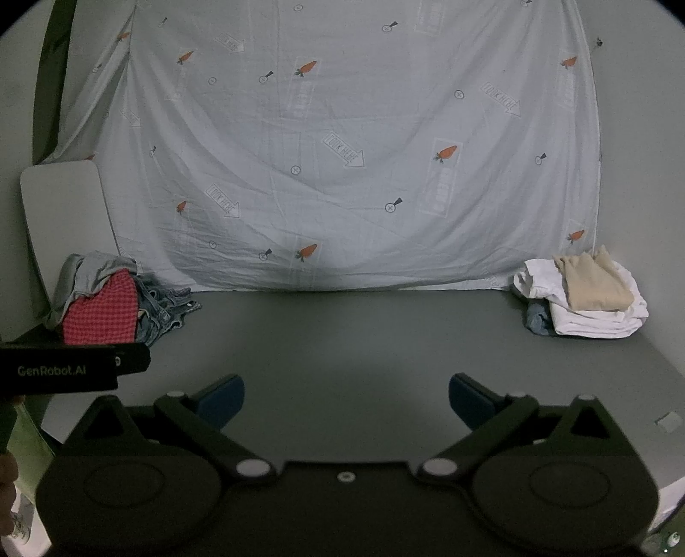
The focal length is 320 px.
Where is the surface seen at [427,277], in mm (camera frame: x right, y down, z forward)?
(222, -55, 892)

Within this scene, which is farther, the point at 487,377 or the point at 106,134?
the point at 106,134

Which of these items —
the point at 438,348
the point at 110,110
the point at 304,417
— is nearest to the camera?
the point at 304,417

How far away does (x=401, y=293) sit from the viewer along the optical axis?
3.060ft

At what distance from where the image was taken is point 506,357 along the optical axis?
1.942ft

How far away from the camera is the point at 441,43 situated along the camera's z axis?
65.5cm

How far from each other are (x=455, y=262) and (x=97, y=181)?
1.251 meters

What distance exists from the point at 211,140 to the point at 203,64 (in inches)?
11.53

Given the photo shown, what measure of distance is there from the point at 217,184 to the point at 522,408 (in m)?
1.004

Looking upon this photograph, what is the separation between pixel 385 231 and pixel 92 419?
0.837 metres

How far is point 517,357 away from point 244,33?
3.918ft

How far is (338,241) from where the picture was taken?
2.897 ft

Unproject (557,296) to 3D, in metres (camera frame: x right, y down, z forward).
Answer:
(0.468, -0.001, 0.608)

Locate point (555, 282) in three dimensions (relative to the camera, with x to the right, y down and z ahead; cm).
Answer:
(48.5, -3.3, 63.6)

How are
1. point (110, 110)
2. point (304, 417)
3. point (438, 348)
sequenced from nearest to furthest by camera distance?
point (304, 417)
point (438, 348)
point (110, 110)

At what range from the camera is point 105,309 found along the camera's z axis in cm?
64.4

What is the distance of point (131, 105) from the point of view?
2.664 ft

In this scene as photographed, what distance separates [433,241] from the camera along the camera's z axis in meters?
0.845

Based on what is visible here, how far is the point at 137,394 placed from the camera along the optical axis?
1.730 feet

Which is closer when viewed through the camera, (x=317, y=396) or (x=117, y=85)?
(x=317, y=396)

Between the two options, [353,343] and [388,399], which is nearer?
[388,399]

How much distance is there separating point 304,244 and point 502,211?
1.876ft

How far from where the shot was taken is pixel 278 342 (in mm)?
714
